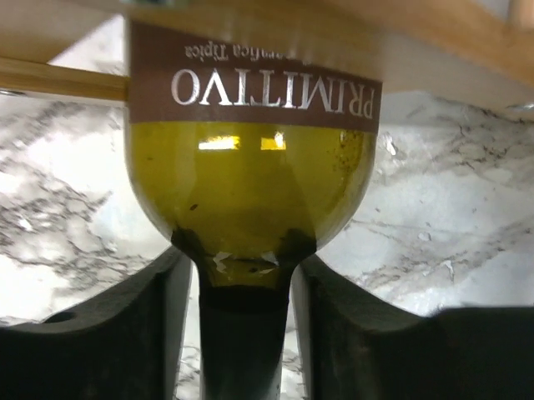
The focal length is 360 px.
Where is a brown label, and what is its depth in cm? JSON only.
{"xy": [202, 79], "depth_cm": 7.9}
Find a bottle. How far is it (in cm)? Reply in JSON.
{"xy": [251, 135], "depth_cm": 8.2}
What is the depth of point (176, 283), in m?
0.120
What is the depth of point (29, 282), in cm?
21.7
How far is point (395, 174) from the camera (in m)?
0.185
